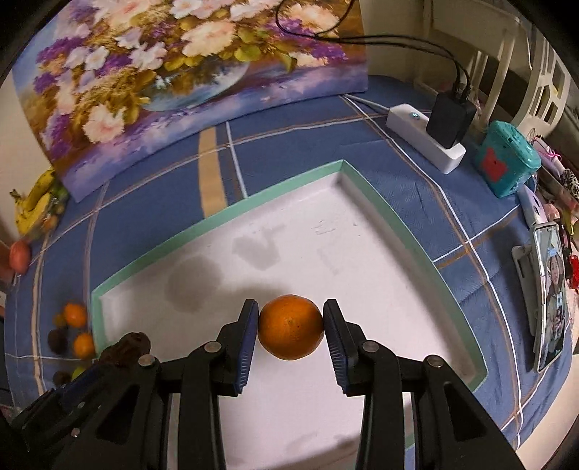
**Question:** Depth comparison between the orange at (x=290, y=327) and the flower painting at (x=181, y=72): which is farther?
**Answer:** flower painting

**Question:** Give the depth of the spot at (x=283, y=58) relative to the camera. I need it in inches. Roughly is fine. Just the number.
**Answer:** 9

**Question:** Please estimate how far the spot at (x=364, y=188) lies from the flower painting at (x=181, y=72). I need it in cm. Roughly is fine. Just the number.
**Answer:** 29

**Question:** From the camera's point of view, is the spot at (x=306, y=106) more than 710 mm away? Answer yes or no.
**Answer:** no

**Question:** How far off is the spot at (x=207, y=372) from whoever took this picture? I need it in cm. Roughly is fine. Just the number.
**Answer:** 6

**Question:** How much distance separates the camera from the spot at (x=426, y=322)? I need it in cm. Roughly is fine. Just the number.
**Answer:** 15

